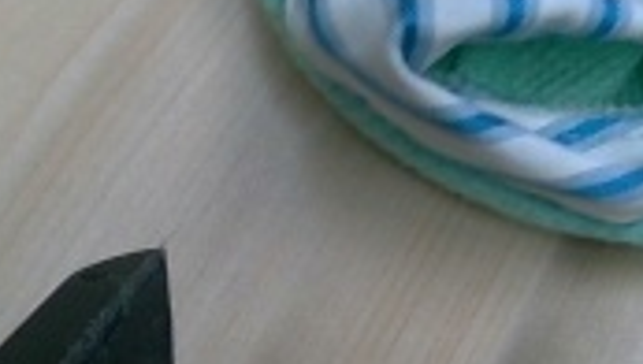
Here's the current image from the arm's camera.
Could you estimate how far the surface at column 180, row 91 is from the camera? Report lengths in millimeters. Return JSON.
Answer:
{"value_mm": 146}
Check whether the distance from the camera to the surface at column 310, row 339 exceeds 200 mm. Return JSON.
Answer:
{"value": false}
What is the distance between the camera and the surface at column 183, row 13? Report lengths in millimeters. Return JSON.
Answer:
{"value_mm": 153}
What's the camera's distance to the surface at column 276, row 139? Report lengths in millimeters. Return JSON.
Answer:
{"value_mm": 142}
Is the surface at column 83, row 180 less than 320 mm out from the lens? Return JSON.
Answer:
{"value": true}
